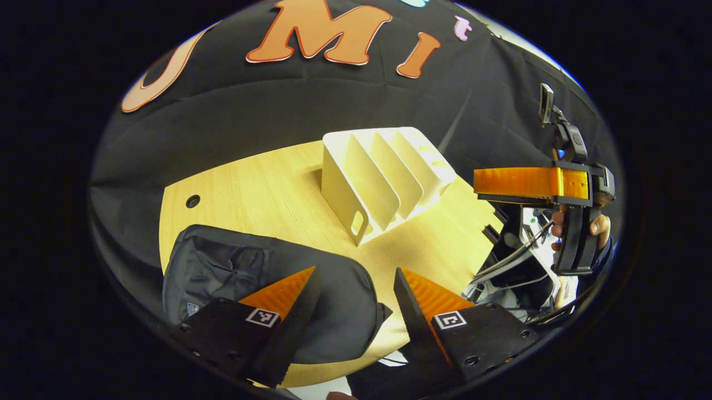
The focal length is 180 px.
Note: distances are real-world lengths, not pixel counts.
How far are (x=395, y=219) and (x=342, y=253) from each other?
0.664ft

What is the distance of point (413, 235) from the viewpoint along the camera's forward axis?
492 millimetres

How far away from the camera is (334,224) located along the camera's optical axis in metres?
0.471

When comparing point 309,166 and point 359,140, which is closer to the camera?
point 359,140

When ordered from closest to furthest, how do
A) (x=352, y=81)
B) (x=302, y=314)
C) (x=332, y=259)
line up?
(x=302, y=314)
(x=332, y=259)
(x=352, y=81)

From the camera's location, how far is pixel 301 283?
0.355ft

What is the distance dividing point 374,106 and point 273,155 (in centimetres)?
46.3

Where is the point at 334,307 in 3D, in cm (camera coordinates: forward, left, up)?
(28.3, 3.8, -22.2)

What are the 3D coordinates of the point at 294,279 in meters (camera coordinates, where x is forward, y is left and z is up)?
(0.114, 0.043, -0.062)

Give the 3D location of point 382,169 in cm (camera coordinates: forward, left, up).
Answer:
(50.7, -8.5, 11.7)

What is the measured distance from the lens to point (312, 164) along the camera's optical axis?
62.0 centimetres

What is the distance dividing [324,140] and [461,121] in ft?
3.293

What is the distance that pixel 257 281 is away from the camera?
0.960 feet

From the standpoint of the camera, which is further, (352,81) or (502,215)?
(502,215)

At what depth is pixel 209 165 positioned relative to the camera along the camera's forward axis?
0.471 meters

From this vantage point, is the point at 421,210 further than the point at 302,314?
Yes

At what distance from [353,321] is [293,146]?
0.706 m

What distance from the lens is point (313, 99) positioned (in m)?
0.479

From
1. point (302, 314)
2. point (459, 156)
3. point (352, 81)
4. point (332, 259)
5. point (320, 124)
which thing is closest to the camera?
point (302, 314)

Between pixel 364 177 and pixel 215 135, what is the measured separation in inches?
19.39

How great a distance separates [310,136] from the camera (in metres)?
0.642

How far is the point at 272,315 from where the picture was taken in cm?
6.2

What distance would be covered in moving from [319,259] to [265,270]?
12.2 cm
